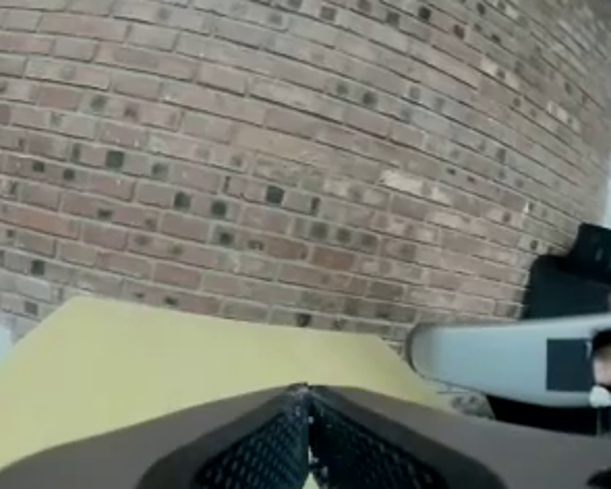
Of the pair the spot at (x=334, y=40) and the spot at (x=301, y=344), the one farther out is the spot at (x=334, y=40).
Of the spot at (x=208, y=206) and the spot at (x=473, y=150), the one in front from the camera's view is the spot at (x=208, y=206).
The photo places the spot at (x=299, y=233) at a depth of 79 centimeters.
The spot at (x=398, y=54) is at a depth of 74 centimeters.
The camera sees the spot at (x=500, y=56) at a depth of 79 centimeters.
